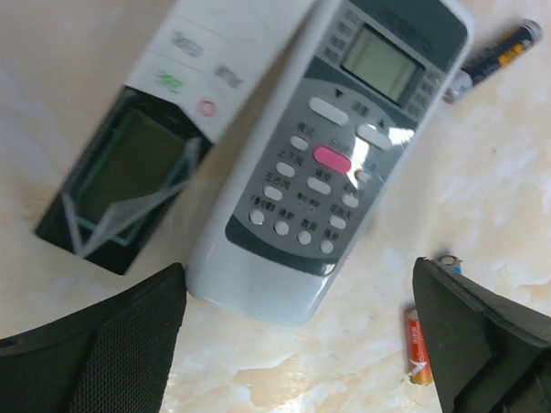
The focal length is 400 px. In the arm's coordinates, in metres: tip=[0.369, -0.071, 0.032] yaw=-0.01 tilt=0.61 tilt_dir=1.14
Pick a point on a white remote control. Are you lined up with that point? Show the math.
White remote control: at (380, 50)
Going straight down, the gripper lands at: (305, 270)
Gap right in the picture ≈ 0.023 m
Gap up in the picture ≈ 0.077 m
Picture right, in the arm's axes = (cos(yaw), sin(yaw)) = (cos(-0.01), sin(-0.01)) = (1.000, -0.010)
Picture up, in the arm's axes = (-sin(yaw), cos(yaw)) = (0.010, 1.000)
Move = gap right × picture right + gap up × picture up = 0.023 × (1.000, -0.010) + 0.077 × (0.010, 1.000) = (0.024, 0.077) m
Goal = tip + move = (0.369, -0.071) + (0.024, 0.077) = (0.393, 0.006) m
Length of the move = √(0.024² + 0.077²) = 0.081 m
Lined up (within 0.02 m)? 0.081 ≥ 0.02, so no
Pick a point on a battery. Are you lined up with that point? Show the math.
Battery: at (420, 375)
Going straight down, the gripper lands at: (305, 270)
Gap right in the picture ≈ 0.064 m
Gap up in the picture ≈ -0.071 m
Picture right, in the arm's axes = (cos(yaw), sin(yaw)) = (cos(-0.01), sin(-0.01)) = (1.000, -0.010)
Picture up, in the arm's axes = (-sin(yaw), cos(yaw)) = (0.010, 1.000)
Move = gap right × picture right + gap up × picture up = 0.064 × (1.000, -0.010) + (-0.071) × (0.010, 1.000) = (0.063, -0.072) m
Goal = tip + move = (0.369, -0.071) + (0.063, -0.072) = (0.432, -0.143) m
Length of the move = √(0.063² + (-0.072)²) = 0.096 m
Lined up (within 0.02 m)? 0.096 ≥ 0.02, so no
